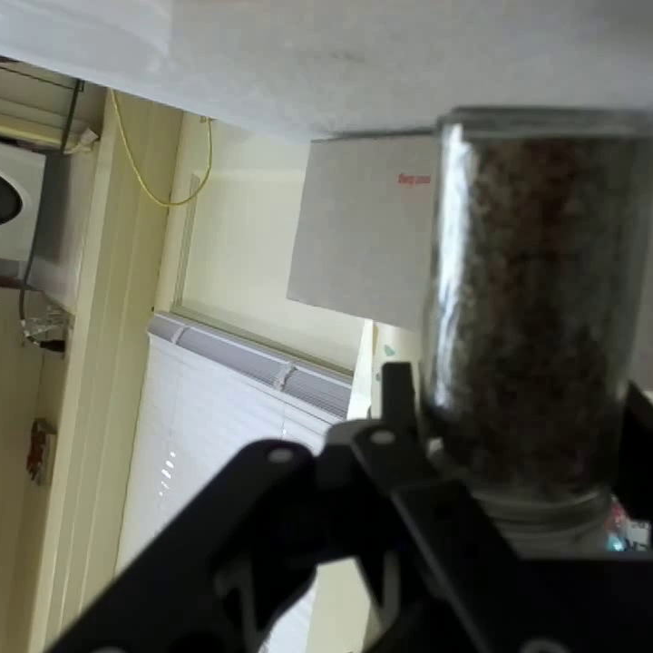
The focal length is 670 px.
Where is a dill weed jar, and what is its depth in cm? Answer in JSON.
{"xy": [547, 170], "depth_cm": 11.3}
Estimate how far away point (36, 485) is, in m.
1.571
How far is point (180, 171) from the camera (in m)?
1.356
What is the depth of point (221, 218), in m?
1.216
